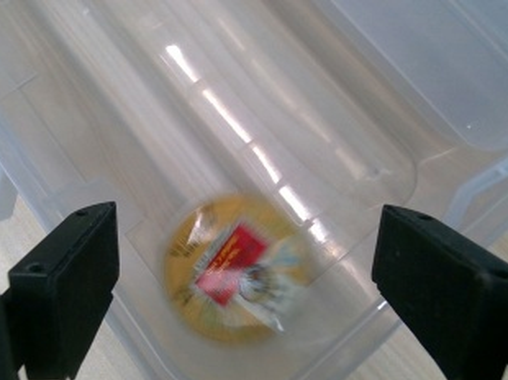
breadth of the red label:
1.8 cm
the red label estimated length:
4.4 cm
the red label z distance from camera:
21.1 cm
